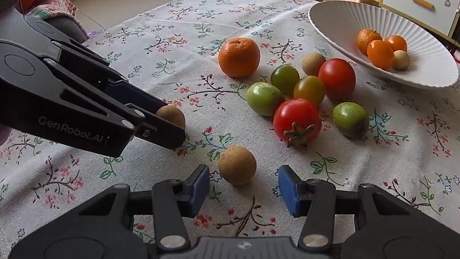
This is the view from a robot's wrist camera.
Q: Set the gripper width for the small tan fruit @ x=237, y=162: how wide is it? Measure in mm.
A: ~24 millimeters
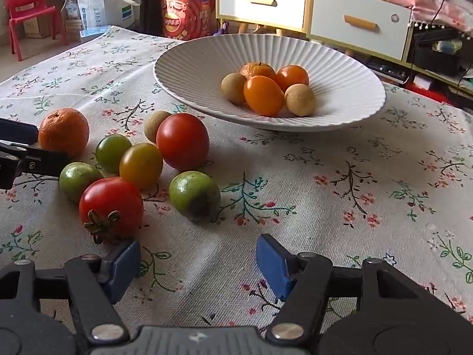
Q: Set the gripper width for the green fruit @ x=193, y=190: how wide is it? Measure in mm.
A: ~29 millimeters
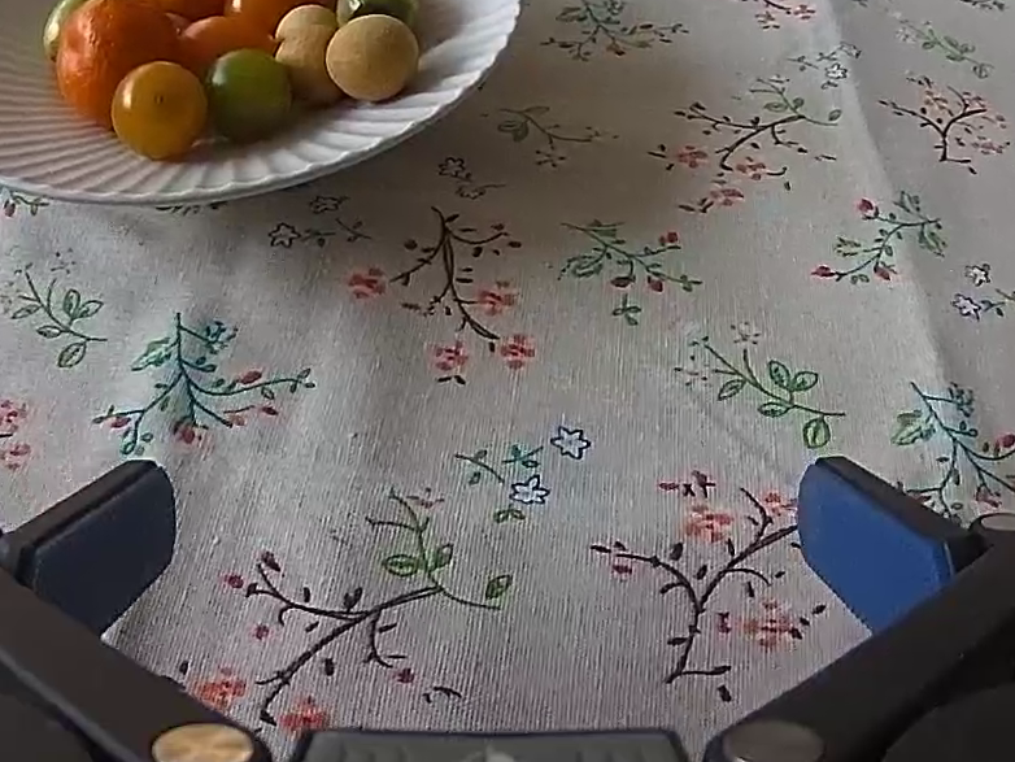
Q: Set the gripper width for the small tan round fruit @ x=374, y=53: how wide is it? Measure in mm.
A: ~26 millimeters
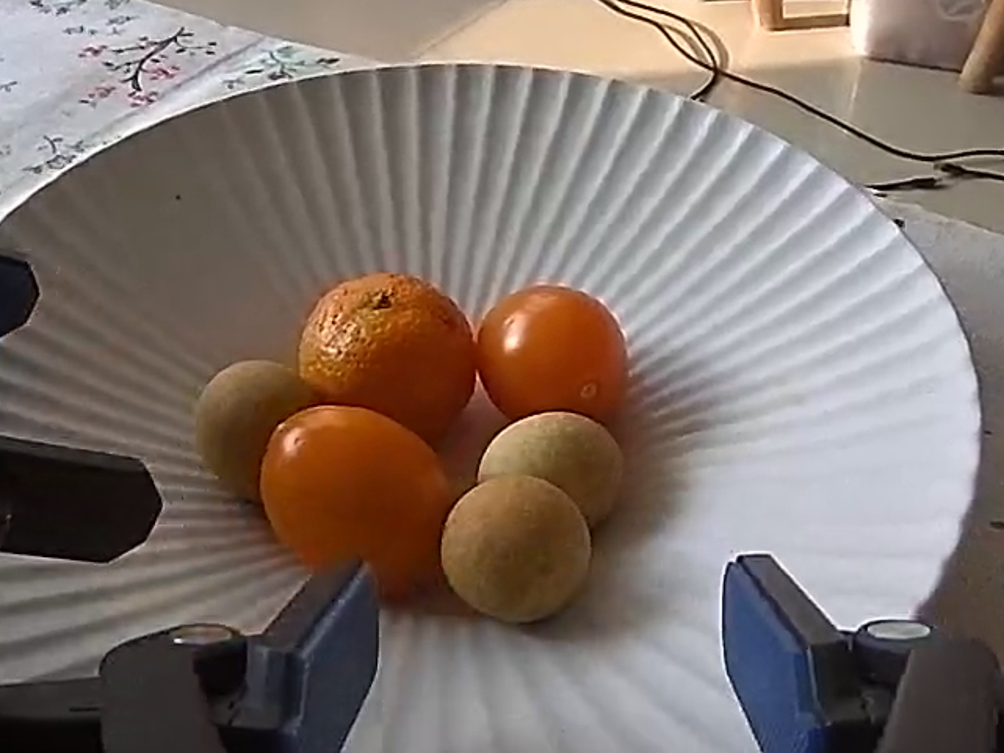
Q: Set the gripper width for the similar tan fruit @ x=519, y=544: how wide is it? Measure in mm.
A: ~25 millimeters
